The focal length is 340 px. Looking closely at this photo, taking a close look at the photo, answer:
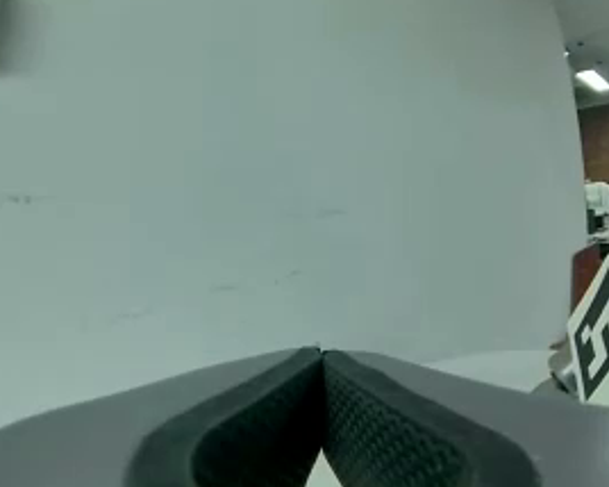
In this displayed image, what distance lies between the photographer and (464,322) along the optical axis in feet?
2.572

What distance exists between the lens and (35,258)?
1.142 ft

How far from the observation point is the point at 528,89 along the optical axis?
95.4 cm

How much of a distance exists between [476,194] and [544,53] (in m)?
0.852

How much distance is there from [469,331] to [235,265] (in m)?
0.620

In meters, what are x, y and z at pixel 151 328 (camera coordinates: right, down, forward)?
(-0.195, 0.113, 0.426)

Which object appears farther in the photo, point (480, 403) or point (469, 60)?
point (469, 60)

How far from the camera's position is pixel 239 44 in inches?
17.70

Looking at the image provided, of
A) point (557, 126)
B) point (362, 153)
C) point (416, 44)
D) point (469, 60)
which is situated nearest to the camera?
point (362, 153)

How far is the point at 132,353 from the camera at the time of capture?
416mm

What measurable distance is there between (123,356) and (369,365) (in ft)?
1.333

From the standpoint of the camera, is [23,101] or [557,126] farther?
[557,126]

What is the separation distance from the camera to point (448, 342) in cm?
75.6

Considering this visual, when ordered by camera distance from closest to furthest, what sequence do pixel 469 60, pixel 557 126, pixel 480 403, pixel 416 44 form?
pixel 480 403 → pixel 416 44 → pixel 469 60 → pixel 557 126

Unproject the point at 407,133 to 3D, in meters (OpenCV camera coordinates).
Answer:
(0.207, -0.217, 0.643)

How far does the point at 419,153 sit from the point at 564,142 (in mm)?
969

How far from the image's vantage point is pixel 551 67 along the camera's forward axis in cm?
109.0

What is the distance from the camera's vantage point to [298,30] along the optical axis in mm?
497

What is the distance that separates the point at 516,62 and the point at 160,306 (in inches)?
47.40

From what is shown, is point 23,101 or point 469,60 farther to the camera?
point 469,60

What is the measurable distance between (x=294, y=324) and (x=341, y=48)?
1.561 feet

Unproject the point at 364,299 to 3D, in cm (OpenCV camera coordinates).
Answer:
(10.6, 10.0, 60.9)

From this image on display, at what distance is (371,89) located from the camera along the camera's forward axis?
23.05 inches
